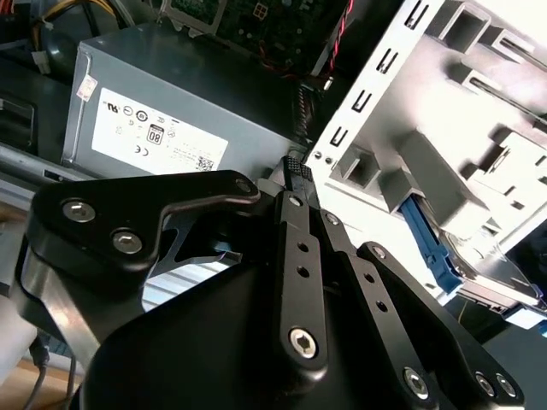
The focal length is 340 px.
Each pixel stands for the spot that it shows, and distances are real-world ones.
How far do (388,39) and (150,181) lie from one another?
13.0 centimetres

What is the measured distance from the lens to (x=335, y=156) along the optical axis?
19.2 centimetres

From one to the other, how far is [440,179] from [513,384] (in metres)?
0.23

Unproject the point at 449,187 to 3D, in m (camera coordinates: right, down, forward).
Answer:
(0.140, -0.013, 0.265)

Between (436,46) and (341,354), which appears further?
(436,46)

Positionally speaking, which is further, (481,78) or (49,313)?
(481,78)

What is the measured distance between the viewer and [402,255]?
45.8 cm

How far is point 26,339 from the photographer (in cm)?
38.5

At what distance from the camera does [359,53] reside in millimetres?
173

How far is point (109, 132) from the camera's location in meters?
0.21

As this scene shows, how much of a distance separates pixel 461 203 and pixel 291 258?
0.667 ft

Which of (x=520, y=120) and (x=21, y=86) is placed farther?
(x=520, y=120)

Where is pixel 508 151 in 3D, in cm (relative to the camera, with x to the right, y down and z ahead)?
(24.7, -5.4, 34.9)

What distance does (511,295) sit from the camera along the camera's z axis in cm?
27.8

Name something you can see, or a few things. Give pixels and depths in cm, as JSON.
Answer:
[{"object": "disk", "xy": [483, 278], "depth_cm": 27.2}]

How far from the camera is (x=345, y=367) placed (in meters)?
0.07

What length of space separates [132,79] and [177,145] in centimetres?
4.4

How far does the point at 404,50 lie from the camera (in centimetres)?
16.0
